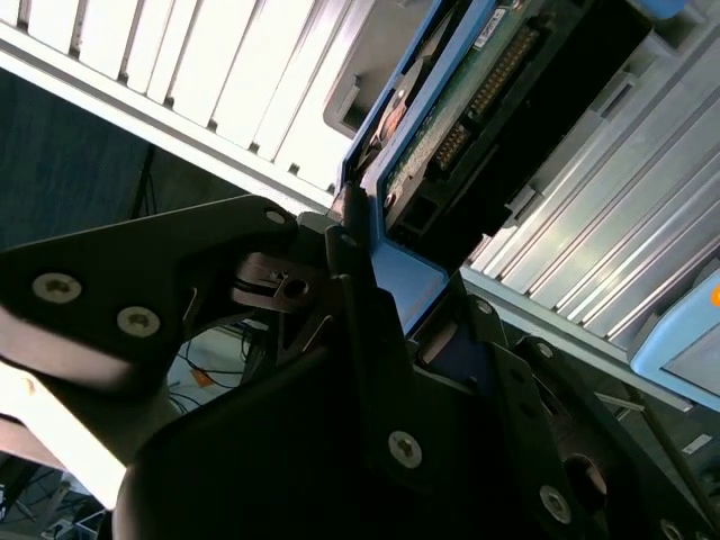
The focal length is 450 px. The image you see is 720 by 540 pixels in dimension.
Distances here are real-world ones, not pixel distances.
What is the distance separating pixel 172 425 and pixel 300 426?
0.019 m

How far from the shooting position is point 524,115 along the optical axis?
0.379 feet

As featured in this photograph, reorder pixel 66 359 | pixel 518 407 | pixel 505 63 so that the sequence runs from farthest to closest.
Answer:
pixel 505 63 → pixel 518 407 → pixel 66 359

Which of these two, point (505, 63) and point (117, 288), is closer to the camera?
point (117, 288)

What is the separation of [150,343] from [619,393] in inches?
73.15

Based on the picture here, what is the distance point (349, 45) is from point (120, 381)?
1.134ft

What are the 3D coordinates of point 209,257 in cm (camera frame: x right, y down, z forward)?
(-3.1, -0.2, 9.3)

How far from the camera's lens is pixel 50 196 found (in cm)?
129.6

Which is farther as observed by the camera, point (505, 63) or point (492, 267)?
point (492, 267)

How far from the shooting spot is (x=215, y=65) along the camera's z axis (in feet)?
1.190

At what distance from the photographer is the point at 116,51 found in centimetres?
35.8

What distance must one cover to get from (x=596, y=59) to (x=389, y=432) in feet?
0.330

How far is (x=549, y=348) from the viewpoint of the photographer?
12.7 centimetres

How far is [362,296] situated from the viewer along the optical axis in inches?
3.78

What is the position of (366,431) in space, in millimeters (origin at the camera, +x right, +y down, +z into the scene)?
(1, 25, 67)

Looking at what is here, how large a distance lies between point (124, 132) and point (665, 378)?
1291mm

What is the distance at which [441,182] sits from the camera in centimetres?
12.7

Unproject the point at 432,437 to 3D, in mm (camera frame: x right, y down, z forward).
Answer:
(12, 28, 73)

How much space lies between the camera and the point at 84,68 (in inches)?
14.32

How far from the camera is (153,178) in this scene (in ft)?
4.090

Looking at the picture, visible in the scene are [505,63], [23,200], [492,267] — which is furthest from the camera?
[23,200]

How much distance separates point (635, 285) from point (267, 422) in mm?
503

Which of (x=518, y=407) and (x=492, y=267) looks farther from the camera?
(x=492, y=267)
